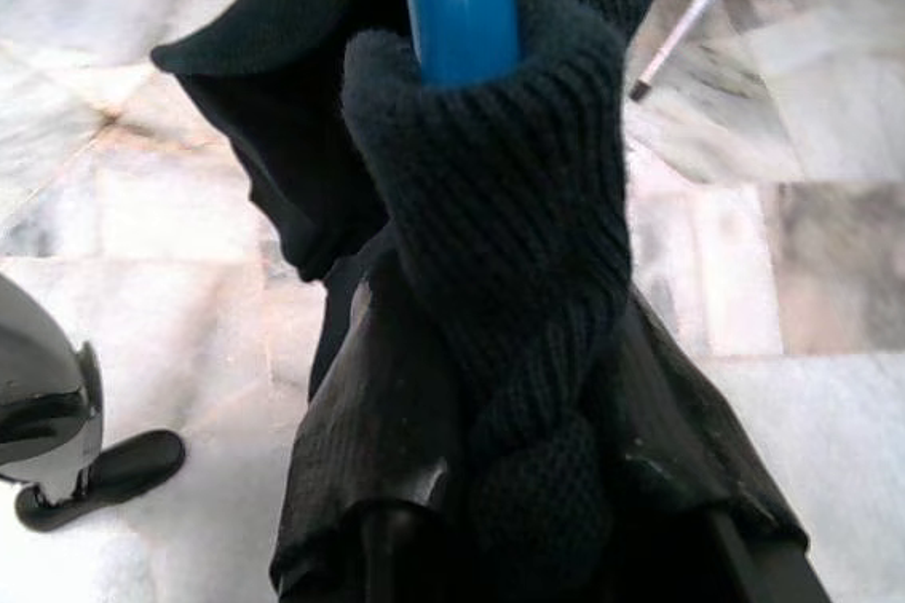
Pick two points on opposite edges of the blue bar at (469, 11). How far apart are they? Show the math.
True span ≈ 1.0 cm
Edges: (411, 18), (516, 7)
Span in the image = √((516 − 411)² + (18 − 7)²) = 106 px
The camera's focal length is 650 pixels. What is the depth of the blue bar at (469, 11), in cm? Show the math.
Depth = focal length × true span / span in the image = 650 × 1.0 / 106 = 6.1 cm
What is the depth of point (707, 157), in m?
1.048
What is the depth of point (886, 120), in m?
1.106
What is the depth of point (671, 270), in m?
0.959
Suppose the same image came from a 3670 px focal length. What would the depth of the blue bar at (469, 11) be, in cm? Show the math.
Depth = focal length × true span / span in the image = 3670 × 1.0 / 106 = 34.6 cm
